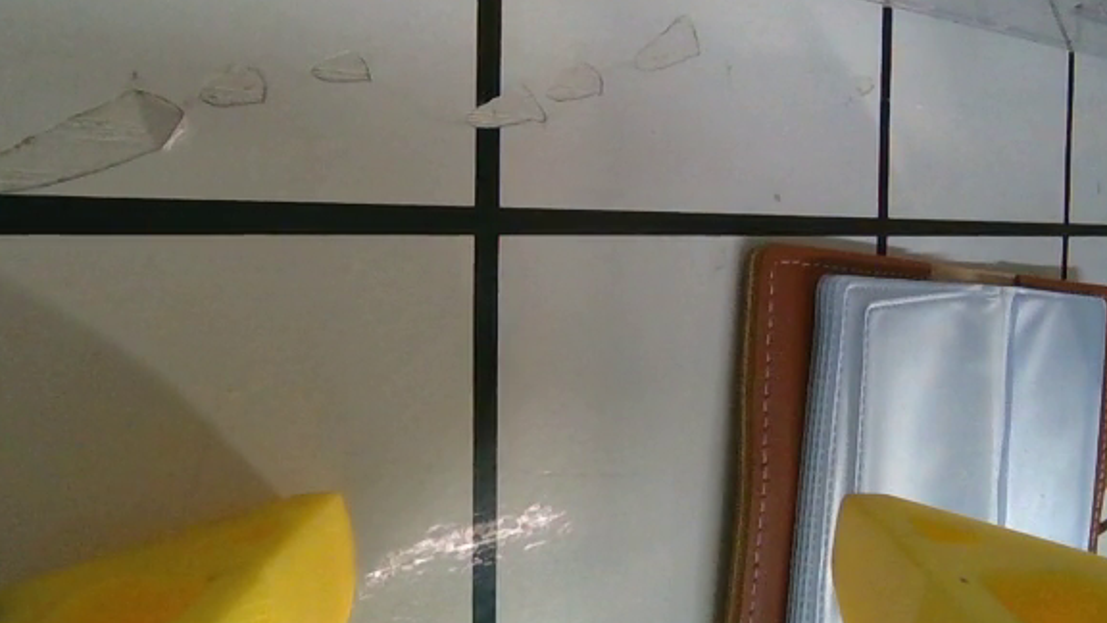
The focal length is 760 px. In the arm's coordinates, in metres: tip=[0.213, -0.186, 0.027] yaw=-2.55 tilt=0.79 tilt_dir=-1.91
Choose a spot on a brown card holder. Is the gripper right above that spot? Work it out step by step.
Brown card holder: at (785, 272)
Going straight down, the gripper lands at: (501, 487)
Offset right in the picture ≈ 0.057 m
Offset up in the picture ≈ 0.029 m
Picture right, in the arm's axes = (cos(yaw), sin(yaw)) = (cos(-2.55), sin(-2.55)) = (-0.830, -0.558)
Picture up, in the arm's axes = (-sin(yaw), cos(yaw)) = (0.558, -0.830)
Move = offset right × picture right + offset up × picture up = 0.057 × (-0.830, -0.558) + 0.029 × (0.558, -0.830) = (-0.031, -0.056) m
Target = tip + move = (0.213, -0.186) + (-0.031, -0.056) = (0.182, -0.242) m
Length of the move = √((-0.031)² + (-0.056)²) = 0.064 m
Lined up (within 0.02 m)? 0.064 ≥ 0.02, so no
